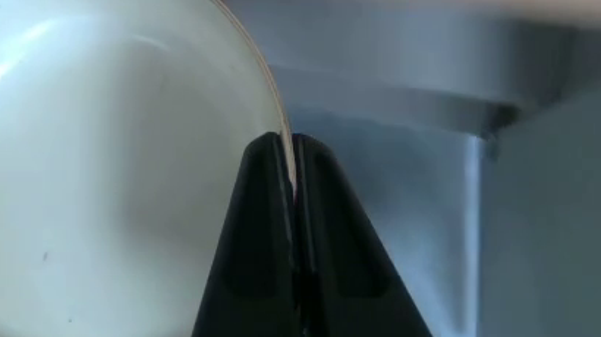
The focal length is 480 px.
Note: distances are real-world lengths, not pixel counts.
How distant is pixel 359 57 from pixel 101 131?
0.45 m

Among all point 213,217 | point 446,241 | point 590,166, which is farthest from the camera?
point 446,241

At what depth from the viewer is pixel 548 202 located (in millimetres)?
460

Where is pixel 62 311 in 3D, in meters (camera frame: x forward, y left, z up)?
(0.154, 0.080, -0.048)

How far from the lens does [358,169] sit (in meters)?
0.96

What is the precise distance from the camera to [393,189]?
95.6 centimetres

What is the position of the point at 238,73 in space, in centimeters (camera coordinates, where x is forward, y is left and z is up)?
(14.3, 1.9, 2.8)

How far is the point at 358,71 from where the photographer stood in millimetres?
572

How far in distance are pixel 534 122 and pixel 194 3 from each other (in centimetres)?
46.5

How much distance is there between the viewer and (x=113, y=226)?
15.9 centimetres

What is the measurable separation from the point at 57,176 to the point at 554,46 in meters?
0.53

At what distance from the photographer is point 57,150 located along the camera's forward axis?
160 mm

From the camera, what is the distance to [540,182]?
1.599 feet

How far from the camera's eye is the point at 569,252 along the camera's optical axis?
40.5 cm

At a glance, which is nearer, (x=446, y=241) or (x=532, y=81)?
(x=532, y=81)

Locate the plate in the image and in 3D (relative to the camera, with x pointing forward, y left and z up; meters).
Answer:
(63, 179), at (0.160, 0.082, -0.004)

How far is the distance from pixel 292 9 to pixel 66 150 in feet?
1.55

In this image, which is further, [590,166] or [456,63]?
[456,63]
